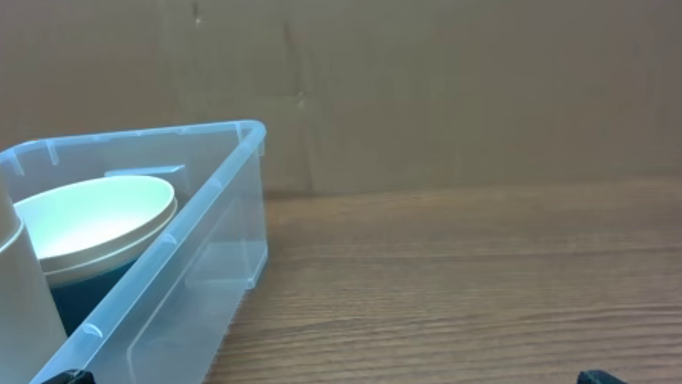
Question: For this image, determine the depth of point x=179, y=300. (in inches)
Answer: 11.6 inches

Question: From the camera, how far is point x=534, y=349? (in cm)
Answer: 35.1 centimeters

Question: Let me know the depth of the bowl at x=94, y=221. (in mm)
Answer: 457 millimeters

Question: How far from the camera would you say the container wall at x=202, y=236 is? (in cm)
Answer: 32.2 centimeters

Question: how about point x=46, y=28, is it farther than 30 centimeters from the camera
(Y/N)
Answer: Y

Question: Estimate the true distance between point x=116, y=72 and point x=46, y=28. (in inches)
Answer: 3.7 inches

